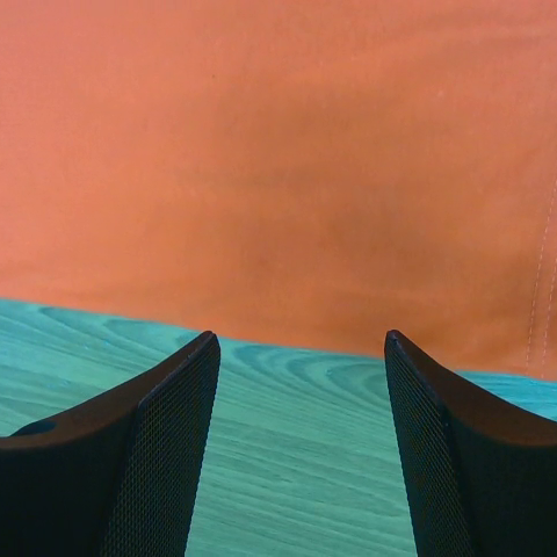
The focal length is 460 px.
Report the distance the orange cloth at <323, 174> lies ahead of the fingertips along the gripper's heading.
86 millimeters
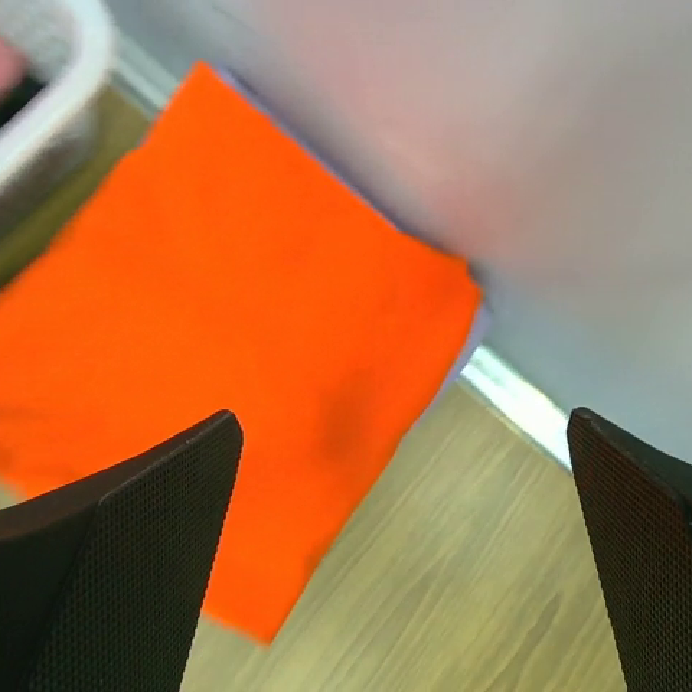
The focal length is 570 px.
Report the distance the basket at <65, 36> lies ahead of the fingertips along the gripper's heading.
195 millimeters
